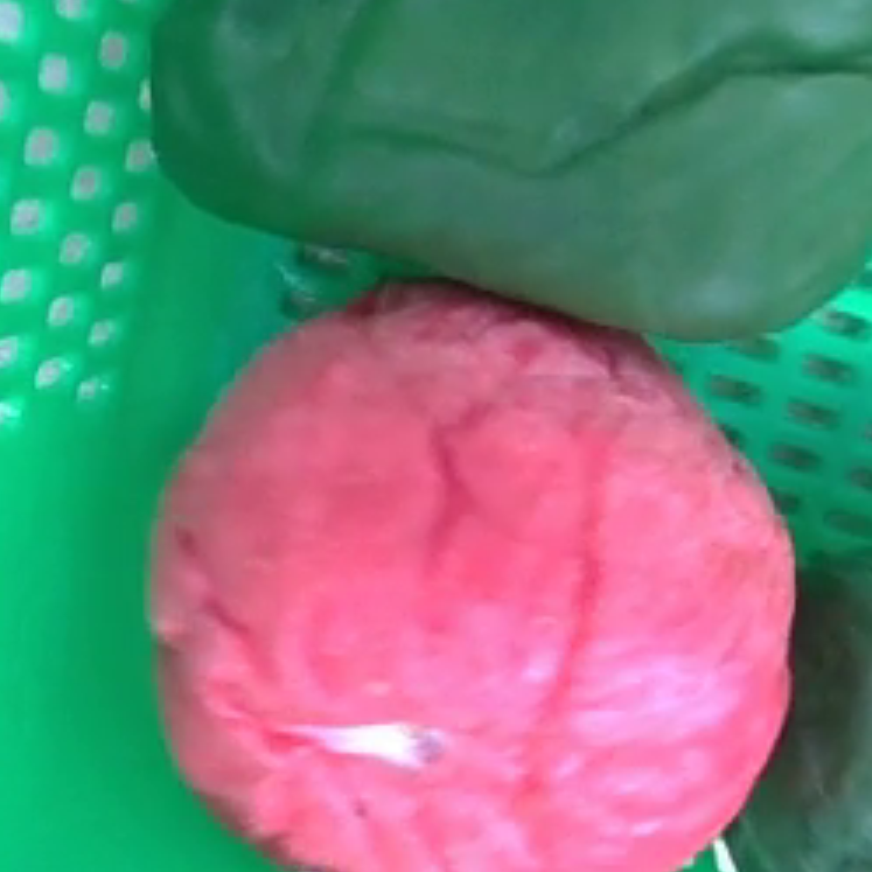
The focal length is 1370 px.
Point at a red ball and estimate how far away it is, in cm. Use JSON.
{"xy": [464, 660], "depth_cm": 12.9}
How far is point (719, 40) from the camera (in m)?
0.125
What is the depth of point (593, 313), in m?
0.136
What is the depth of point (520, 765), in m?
0.133
